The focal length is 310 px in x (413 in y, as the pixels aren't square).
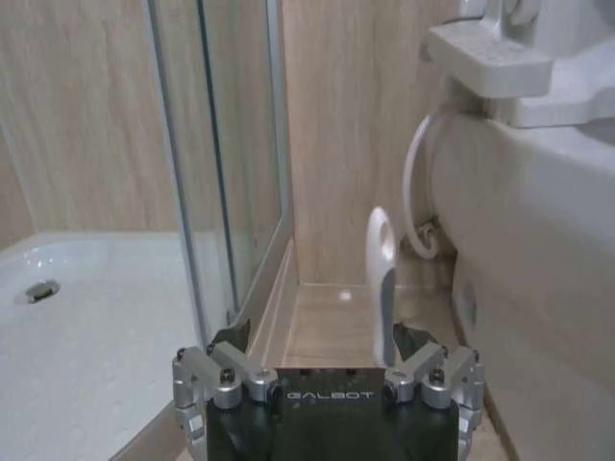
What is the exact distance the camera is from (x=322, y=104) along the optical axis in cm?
77.8

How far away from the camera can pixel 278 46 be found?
73.8 cm

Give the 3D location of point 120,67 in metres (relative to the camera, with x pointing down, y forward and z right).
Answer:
(-0.331, 0.833, -0.507)

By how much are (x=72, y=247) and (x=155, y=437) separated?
79.1cm

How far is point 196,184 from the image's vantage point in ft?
1.43

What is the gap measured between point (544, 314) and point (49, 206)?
126.2cm

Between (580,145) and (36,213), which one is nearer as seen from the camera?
(580,145)

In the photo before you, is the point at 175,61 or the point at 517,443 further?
the point at 517,443

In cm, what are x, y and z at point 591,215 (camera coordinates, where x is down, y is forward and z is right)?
(-1.2, 30.6, 28.0)

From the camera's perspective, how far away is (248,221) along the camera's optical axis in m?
0.67

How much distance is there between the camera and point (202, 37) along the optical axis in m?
0.42

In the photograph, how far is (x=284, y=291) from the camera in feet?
2.62

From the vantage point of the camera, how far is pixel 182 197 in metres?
0.40

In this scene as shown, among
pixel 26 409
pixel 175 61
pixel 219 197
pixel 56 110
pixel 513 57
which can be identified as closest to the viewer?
pixel 513 57

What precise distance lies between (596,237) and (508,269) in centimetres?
15.8

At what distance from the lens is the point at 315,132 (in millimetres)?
791

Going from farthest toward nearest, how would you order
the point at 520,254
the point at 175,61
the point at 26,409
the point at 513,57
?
the point at 26,409 → the point at 520,254 → the point at 175,61 → the point at 513,57

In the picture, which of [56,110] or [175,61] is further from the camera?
[56,110]

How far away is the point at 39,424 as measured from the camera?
0.56 meters

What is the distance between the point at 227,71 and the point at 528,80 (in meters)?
0.42

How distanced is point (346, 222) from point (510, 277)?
42.8 cm

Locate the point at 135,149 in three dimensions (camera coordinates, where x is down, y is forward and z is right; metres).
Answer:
(-0.178, 0.891, -0.500)

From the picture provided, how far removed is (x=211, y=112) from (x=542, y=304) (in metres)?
0.50
